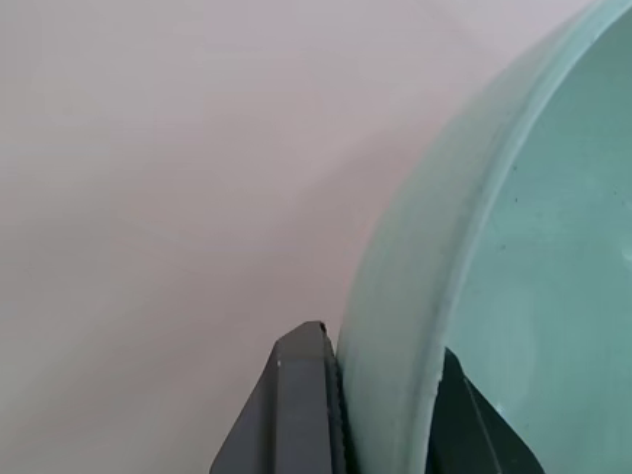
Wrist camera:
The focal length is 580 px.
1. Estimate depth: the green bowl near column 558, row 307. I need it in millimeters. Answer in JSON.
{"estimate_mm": 133}
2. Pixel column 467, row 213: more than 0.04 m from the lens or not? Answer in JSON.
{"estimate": true}
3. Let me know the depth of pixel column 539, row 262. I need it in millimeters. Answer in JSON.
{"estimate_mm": 129}
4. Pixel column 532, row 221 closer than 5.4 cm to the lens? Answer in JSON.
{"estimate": false}
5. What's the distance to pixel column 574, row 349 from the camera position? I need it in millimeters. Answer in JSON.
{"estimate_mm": 136}
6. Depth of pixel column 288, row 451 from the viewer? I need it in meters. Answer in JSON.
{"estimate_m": 0.06}
